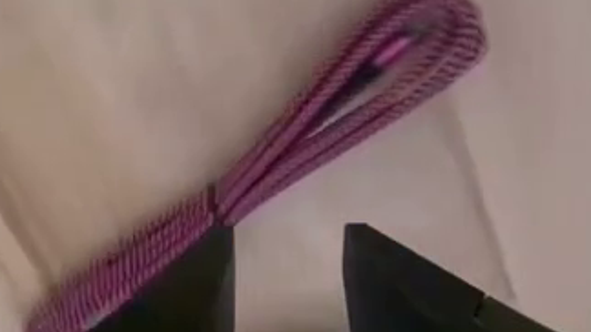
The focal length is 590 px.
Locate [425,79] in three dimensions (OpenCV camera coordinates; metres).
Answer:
(0.035, -0.024, 0.165)

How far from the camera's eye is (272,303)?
195 mm

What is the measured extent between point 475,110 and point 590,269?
0.07 m

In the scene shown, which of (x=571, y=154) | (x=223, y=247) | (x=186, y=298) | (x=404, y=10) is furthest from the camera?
(x=571, y=154)

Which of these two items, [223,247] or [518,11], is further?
[518,11]

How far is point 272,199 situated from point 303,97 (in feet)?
0.12

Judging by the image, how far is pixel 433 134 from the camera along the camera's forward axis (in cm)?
18.2

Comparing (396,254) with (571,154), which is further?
(571,154)

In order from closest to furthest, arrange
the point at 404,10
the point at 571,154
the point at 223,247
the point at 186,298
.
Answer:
the point at 186,298, the point at 223,247, the point at 404,10, the point at 571,154

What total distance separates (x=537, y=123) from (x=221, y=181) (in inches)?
3.79

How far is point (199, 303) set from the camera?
73mm

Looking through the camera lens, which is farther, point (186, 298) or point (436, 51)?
point (436, 51)

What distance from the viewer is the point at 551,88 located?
0.594ft

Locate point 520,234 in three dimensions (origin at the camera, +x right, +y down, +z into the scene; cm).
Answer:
(7.1, 2.2, 19.6)

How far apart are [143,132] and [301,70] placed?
1.97 inches

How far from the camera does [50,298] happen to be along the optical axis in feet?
0.61

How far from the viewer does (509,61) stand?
0.18 m

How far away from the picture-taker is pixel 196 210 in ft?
0.57

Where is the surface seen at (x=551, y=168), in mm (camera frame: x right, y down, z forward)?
(78, 1, 190)

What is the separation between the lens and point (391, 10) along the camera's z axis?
0.526 ft

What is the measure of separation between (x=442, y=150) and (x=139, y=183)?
0.303ft

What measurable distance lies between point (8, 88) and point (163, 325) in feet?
0.41

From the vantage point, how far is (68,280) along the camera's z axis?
185 millimetres
